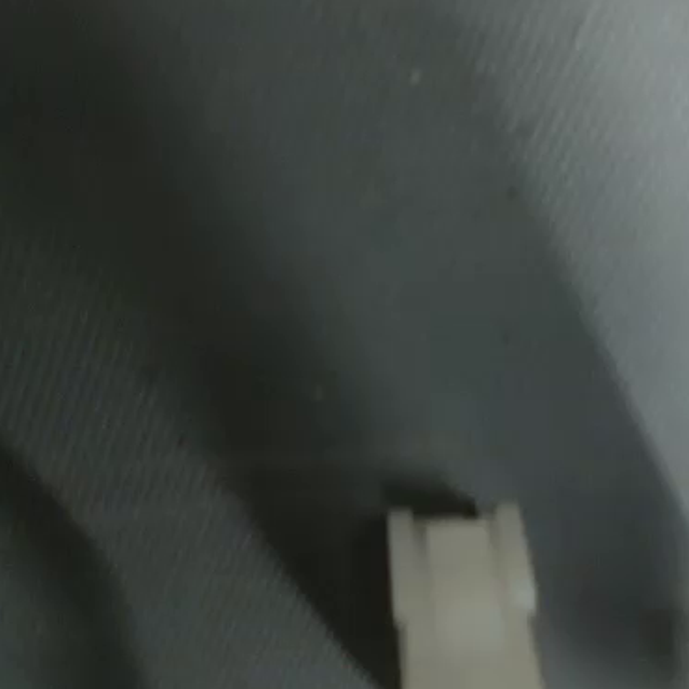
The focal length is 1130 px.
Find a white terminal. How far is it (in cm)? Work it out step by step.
Location: (464, 591)
Endpoints: (401, 655), (532, 644)
Span in pixels = √((532 - 401)² + (655 - 644)²) = 131 px
True span ≈ 1.1 cm
Depth = focal length · true span / span in pixels = 1130 · 1.1 / 131 = 9.5 cm
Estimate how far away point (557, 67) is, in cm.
8.6
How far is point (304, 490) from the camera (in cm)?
10.2
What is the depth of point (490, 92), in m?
0.09
